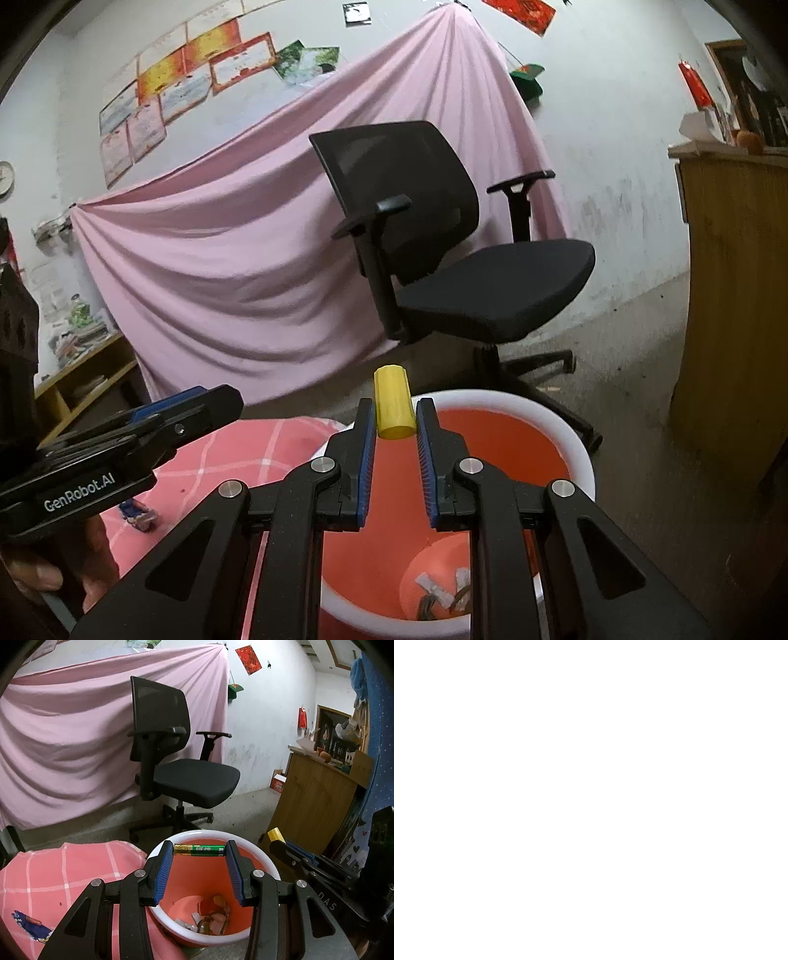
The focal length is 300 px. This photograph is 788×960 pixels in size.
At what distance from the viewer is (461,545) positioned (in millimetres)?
399

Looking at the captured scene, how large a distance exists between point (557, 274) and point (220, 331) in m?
1.04

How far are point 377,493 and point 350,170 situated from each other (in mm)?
701

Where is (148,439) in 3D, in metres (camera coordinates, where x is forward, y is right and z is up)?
(0.079, -0.089, -0.040)

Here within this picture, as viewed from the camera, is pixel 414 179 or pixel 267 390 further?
pixel 267 390

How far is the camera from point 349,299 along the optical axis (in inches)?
39.86

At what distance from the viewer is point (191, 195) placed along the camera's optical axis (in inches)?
32.48

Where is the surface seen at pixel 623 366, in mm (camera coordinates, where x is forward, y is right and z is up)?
(851, 841, -133)

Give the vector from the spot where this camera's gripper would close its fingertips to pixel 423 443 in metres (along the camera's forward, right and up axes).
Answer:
(-0.039, 0.009, 0.001)

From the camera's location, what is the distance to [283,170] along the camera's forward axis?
847 millimetres

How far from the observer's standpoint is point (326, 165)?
0.66m

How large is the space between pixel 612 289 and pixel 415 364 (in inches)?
39.60

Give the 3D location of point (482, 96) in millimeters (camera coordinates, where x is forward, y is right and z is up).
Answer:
(796, 324, 819)

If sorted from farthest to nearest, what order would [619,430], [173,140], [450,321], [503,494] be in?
[173,140] > [619,430] > [450,321] > [503,494]

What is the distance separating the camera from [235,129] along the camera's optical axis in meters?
0.81

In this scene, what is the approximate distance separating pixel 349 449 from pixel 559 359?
1.03m

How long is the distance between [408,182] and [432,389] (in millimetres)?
799

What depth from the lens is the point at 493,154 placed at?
87.1 centimetres

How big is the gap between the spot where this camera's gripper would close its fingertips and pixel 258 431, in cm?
30.4

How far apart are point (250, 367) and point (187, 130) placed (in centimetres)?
97.5

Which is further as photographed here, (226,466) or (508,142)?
(508,142)

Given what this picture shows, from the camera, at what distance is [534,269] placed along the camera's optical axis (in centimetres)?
57.3

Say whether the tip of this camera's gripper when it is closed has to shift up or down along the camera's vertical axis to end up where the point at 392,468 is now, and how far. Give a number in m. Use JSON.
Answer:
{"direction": "down", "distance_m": 0.133}

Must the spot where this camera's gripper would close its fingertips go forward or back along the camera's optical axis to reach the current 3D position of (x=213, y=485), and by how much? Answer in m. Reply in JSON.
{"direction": "forward", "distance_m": 0.139}

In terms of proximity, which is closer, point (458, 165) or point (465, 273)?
point (465, 273)

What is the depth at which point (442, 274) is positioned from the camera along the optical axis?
75.9 cm

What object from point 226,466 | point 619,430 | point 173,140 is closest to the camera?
point 226,466
